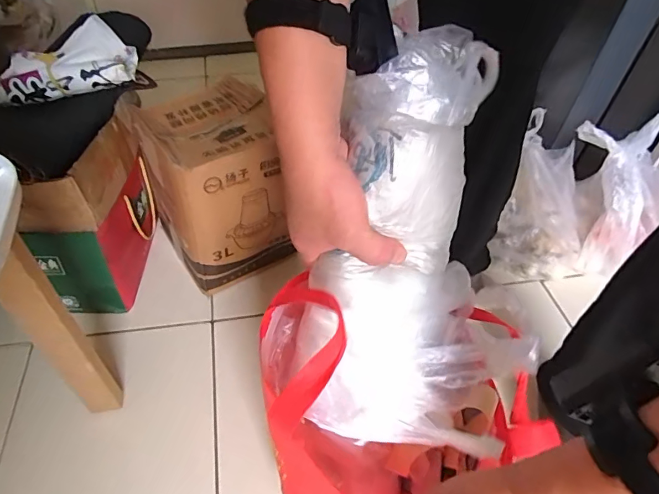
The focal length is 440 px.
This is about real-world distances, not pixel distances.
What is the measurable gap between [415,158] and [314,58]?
0.357 ft

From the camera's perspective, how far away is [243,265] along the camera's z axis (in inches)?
30.89

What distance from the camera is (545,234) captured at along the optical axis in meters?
0.821

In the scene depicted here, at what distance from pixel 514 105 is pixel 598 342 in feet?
0.828

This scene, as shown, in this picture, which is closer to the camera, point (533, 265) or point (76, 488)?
point (76, 488)

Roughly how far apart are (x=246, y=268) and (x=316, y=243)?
0.441 m

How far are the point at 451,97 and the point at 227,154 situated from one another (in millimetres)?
344

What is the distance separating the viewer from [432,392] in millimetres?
406

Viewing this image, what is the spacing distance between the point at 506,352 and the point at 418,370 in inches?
3.44

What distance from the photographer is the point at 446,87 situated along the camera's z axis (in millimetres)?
348

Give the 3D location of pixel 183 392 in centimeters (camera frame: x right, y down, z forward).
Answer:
(-25.0, 24.7, 74.5)

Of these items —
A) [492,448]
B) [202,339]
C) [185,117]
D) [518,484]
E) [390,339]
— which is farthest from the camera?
[202,339]

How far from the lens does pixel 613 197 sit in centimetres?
77.7

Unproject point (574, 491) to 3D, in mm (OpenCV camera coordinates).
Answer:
(143, 145, 289)

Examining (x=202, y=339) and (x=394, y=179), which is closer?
(x=394, y=179)

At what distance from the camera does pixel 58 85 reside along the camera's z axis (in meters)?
0.594

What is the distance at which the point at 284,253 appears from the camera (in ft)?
2.751

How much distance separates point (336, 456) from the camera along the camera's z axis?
54.1 cm

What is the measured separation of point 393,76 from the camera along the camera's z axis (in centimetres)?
33.9

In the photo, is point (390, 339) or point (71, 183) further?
point (71, 183)

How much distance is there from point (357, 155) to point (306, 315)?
0.165 metres

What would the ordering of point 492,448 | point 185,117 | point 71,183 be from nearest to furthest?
point 492,448 < point 71,183 < point 185,117

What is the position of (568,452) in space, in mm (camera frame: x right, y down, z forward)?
(148, 128, 305)
